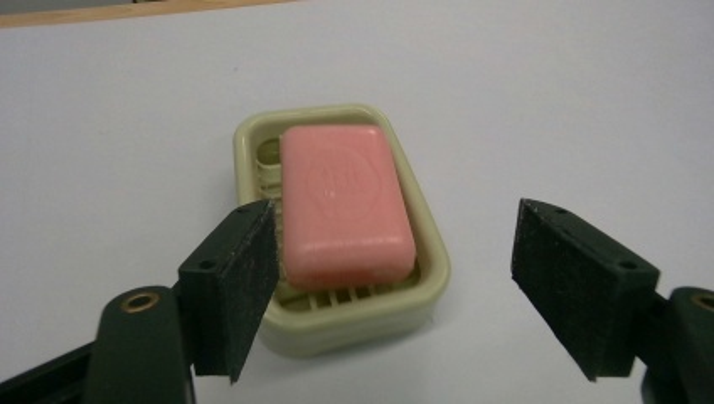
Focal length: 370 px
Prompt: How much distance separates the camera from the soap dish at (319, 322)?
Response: ~14.1 centimetres

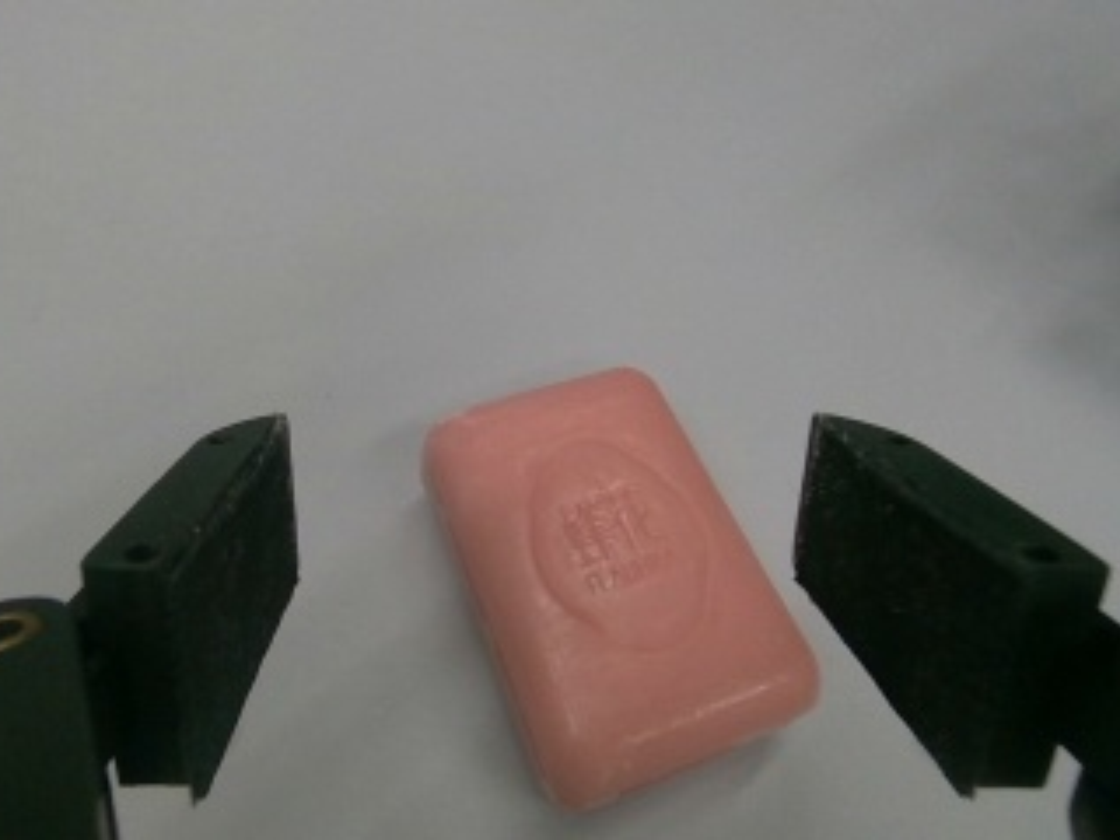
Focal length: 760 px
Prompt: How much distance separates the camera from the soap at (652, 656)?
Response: ~13.1 centimetres

